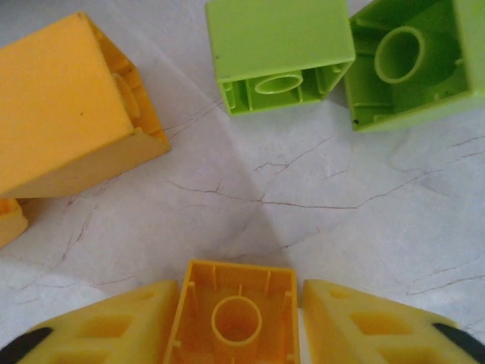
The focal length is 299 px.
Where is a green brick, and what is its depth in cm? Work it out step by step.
Pixel: (280, 45)
Opposite edges: (213, 58), (352, 40)
Apparent span = sqrt((352 - 213)^2 + (58 - 40)^2) = 140 px
Actual span: about 3.1 cm
Distance from the camera = focal length * actual span / apparent span = 299 * 3.1 / 140 = 6.6 cm
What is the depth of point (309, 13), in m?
0.065
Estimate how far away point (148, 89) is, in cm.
9.9
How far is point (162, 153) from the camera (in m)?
0.097
